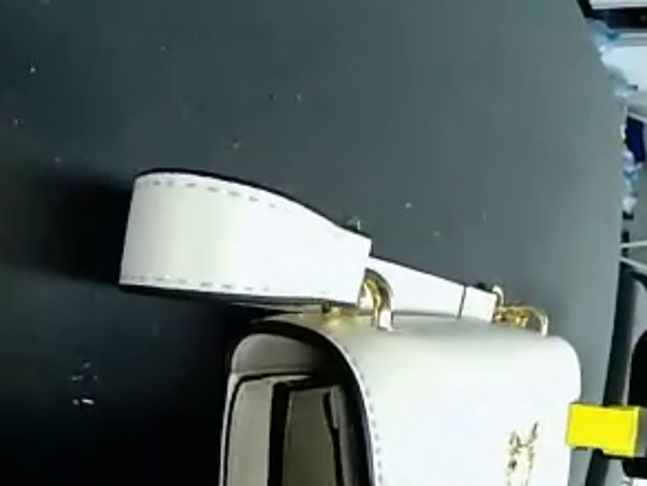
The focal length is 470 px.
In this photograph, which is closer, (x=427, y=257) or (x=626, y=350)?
(x=427, y=257)

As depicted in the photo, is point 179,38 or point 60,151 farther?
point 179,38

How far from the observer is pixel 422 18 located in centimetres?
19.5

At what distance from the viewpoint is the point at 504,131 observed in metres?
0.262

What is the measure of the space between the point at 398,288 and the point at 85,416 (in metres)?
0.120

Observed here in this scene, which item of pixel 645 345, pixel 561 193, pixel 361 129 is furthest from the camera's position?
pixel 561 193

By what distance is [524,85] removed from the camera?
29.2 centimetres

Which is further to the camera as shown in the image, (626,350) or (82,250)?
(626,350)

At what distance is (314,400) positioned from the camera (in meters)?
0.106

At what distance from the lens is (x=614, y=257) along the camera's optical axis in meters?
0.607

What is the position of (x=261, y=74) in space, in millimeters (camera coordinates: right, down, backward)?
(-19, -50, -132)

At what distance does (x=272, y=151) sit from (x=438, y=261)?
102 mm

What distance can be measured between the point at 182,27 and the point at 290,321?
0.083 meters

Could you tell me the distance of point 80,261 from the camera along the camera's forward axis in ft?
0.311

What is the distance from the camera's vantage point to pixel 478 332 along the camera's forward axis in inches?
6.92

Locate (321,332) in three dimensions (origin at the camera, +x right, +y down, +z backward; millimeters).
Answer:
(-1, 21, -107)

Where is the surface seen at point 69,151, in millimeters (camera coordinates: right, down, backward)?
(-56, -23, -92)

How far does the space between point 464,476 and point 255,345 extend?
74 millimetres

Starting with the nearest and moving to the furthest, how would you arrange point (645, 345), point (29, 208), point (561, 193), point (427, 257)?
1. point (29, 208)
2. point (427, 257)
3. point (645, 345)
4. point (561, 193)

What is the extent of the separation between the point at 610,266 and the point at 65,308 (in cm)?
65.9

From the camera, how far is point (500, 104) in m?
0.257

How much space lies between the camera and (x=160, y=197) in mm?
78

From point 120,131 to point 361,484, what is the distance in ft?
0.325
